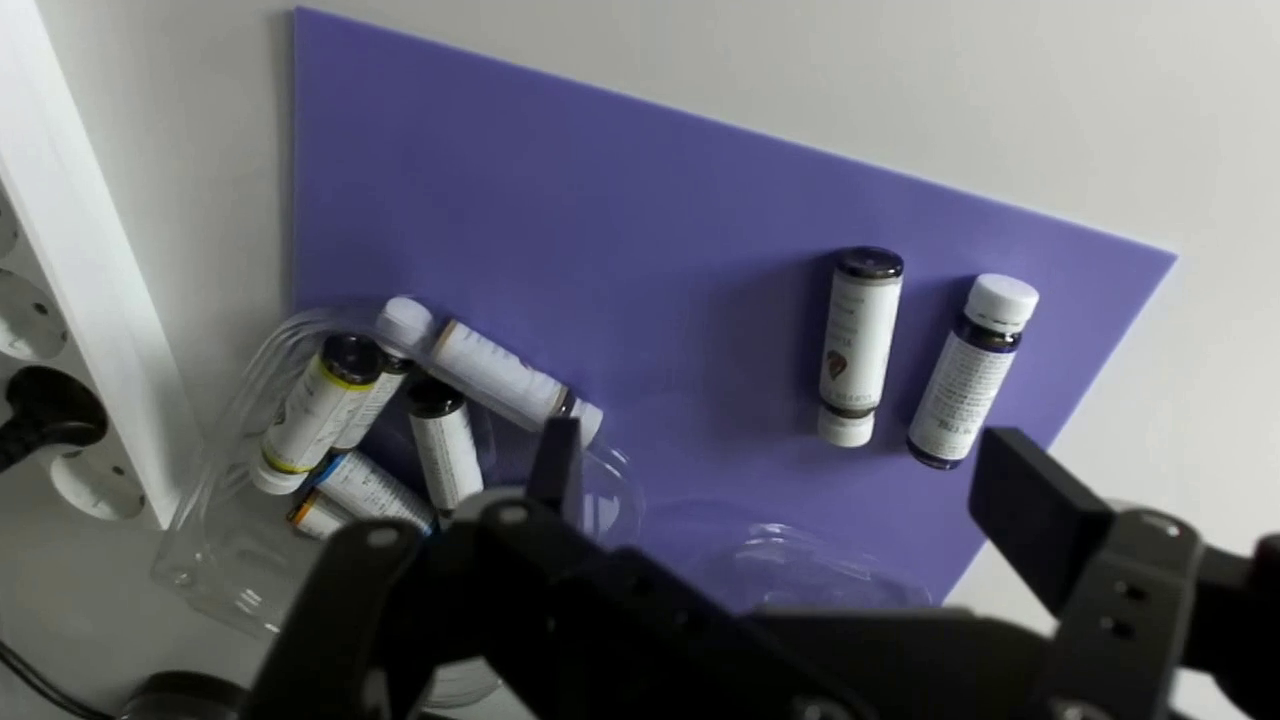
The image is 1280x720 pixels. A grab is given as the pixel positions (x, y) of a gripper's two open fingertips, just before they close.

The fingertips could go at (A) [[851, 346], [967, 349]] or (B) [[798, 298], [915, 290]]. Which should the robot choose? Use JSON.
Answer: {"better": "B", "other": "finger_hits_object"}

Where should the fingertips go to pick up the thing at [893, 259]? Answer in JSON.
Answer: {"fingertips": [[792, 339], [907, 343]]}

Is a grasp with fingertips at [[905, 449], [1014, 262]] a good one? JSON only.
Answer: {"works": true}

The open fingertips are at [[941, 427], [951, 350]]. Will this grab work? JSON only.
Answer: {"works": false, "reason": "too_narrow"}

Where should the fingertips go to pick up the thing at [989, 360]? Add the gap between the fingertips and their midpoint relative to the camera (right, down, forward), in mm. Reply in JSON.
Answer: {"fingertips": [[905, 355], [1013, 374]], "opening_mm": 44, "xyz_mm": [125, 0, 291]}

